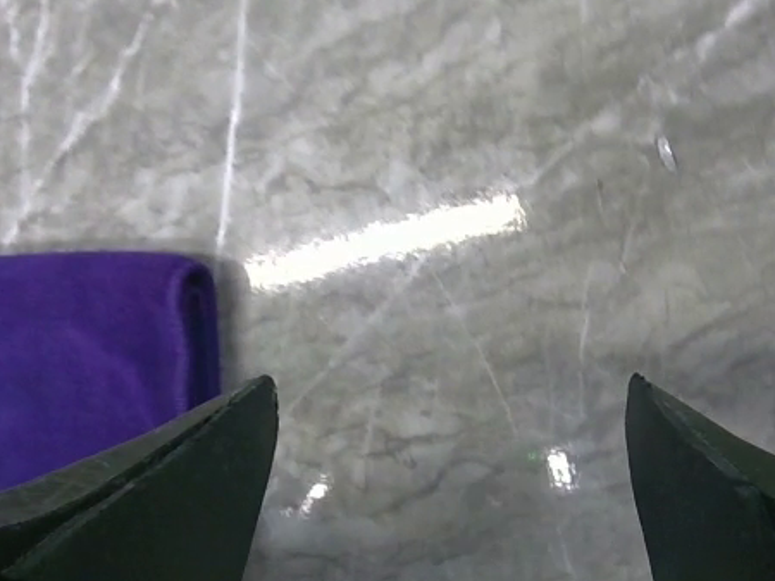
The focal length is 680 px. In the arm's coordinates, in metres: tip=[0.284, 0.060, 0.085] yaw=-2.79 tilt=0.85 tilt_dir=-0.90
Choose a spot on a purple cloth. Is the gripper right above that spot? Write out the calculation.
Purple cloth: pixel (47, 359)
Going straight down, the gripper lands at: (538, 352)
Offset right in the picture ≈ -0.196 m
Offset up in the picture ≈ -0.009 m
Picture right, in the arm's axes = (cos(yaw), sin(yaw)) = (cos(-2.79), sin(-2.79)) = (-0.939, -0.344)
Picture up, in the arm's axes = (-sin(yaw), cos(yaw)) = (0.344, -0.939)
Move = offset right · picture right + offset up · picture up = -0.196 · (-0.939, -0.344) + (-0.009) · (0.344, -0.939) = (0.181, 0.076) m
Target = tip + move = (0.284, 0.060) + (0.181, 0.076) = (0.465, 0.136) m
Distance to move = √(0.181² + 0.076²) = 0.196 m
Lined up (within 0.02 m)? 0.196 ≥ 0.02, so no
